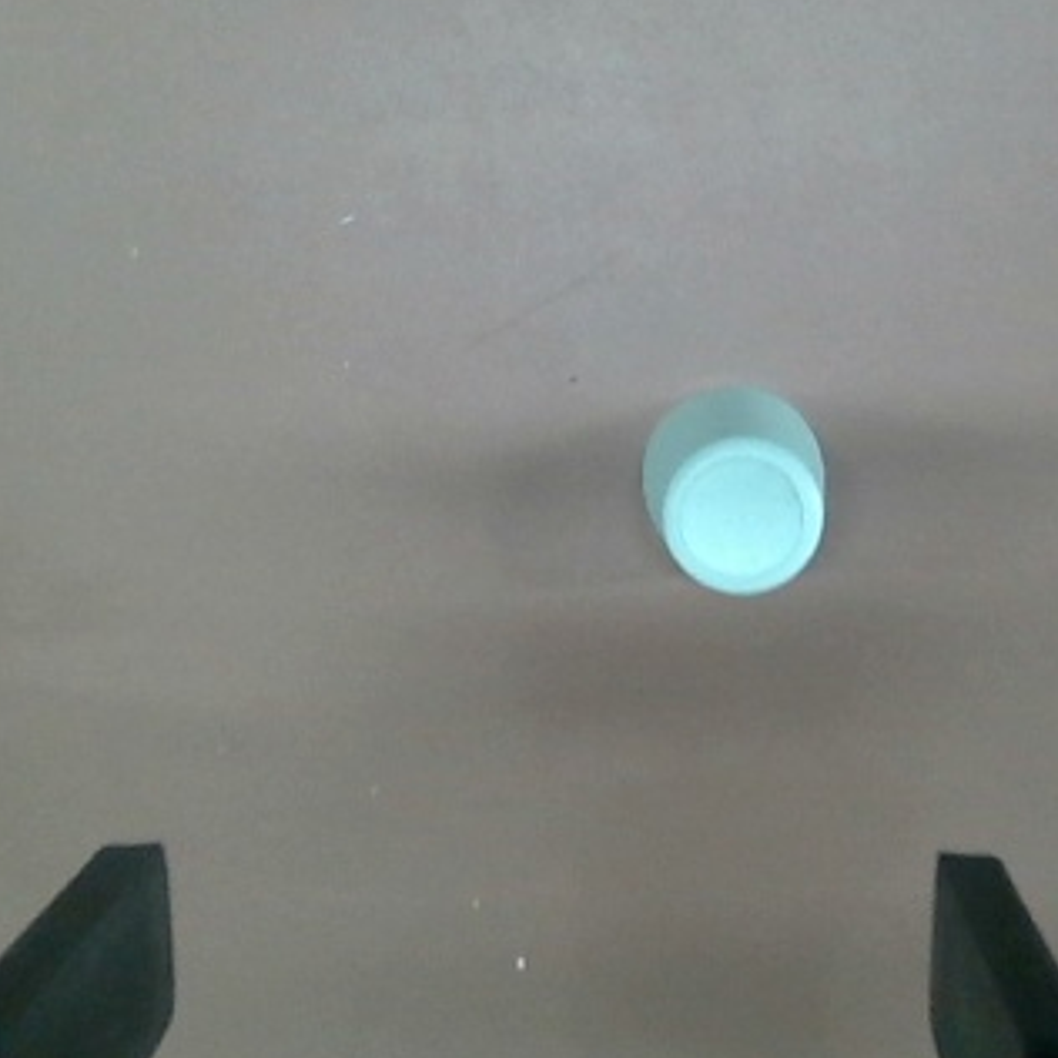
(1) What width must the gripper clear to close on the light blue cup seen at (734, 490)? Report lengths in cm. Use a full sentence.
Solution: The physical width of the light blue cup seen at (734, 490) comes out to 6 centimeters.
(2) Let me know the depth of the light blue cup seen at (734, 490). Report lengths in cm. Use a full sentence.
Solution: The light blue cup seen at (734, 490) lies at roughly 45 centimeters from the camera.
